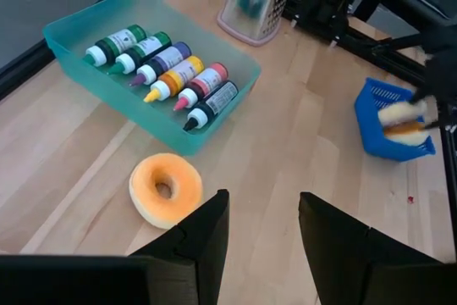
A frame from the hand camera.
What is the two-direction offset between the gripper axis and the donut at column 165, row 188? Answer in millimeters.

left: 102 mm; down: 101 mm

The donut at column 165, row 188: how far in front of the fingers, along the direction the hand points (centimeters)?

approx. 21.3 cm

